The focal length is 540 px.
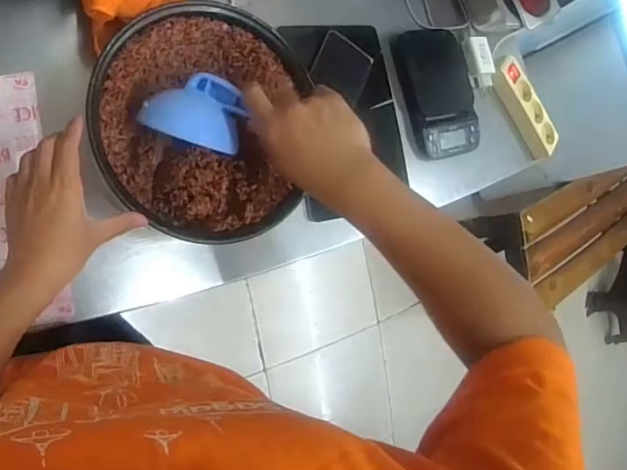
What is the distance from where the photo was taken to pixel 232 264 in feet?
2.07

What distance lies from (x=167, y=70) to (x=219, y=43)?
0.205 ft

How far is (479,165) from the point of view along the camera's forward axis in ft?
2.71

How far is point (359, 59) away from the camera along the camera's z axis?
706 millimetres

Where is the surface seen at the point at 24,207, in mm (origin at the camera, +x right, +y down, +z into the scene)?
(-221, -18, 375)

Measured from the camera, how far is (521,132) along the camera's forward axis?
0.88 metres

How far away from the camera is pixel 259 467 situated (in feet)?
0.83

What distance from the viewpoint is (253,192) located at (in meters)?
0.52

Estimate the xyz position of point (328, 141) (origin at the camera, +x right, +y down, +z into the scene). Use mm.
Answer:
(13, -73, 435)

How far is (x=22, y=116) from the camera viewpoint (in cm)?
50.5

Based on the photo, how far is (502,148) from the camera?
853 millimetres

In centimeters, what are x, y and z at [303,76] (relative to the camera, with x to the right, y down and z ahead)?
(-0.7, -16.4, 55.7)

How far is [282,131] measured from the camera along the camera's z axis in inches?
17.08
